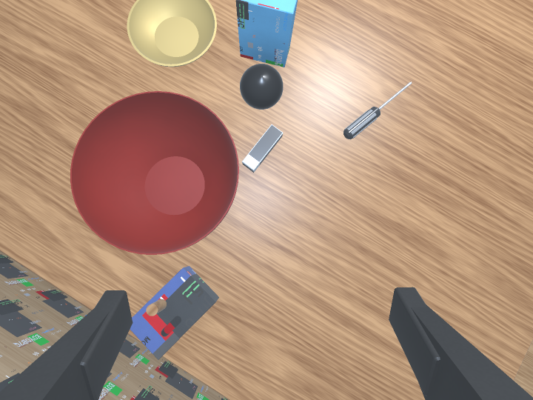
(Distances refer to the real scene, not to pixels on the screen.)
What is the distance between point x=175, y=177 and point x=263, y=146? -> roughly 4.8 inches
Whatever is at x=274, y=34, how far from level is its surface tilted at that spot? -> roughly 90°
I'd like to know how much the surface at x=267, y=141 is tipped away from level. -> roughly 0°
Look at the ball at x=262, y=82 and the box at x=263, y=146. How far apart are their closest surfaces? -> roughly 0.8 inches
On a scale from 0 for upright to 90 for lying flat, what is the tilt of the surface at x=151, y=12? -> roughly 50°
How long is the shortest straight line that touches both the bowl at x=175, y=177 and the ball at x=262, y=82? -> roughly 2.5 inches
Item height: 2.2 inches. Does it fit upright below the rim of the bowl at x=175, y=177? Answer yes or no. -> yes
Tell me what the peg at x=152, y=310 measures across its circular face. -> roughly 0.5 inches
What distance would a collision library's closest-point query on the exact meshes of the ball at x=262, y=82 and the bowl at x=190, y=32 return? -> roughly 2.3 inches
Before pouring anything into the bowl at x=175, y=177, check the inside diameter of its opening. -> roughly 6.9 inches
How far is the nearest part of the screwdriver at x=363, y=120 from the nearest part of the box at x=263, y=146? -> roughly 3.2 inches
